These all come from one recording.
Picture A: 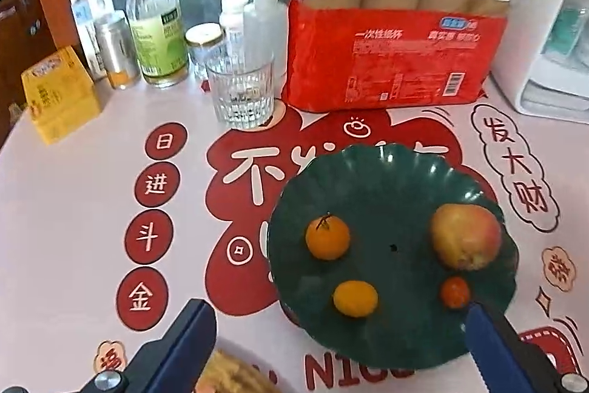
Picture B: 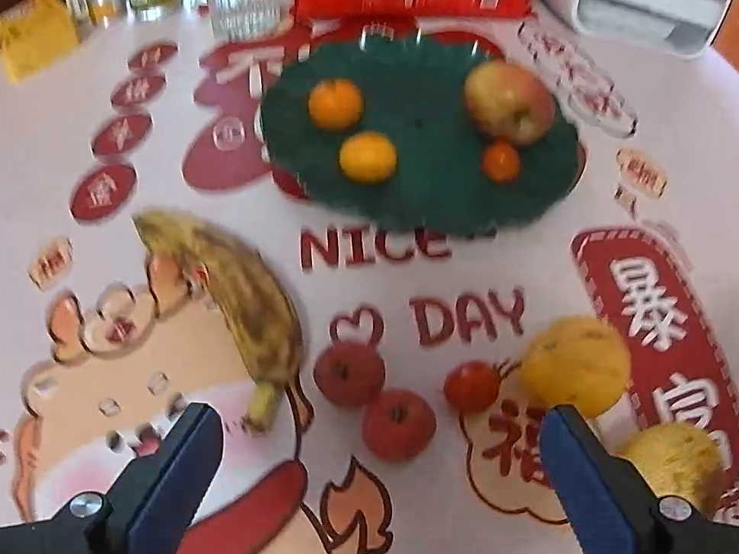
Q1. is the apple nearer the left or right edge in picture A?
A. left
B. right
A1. B. right

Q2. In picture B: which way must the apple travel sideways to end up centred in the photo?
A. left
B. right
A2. A. left

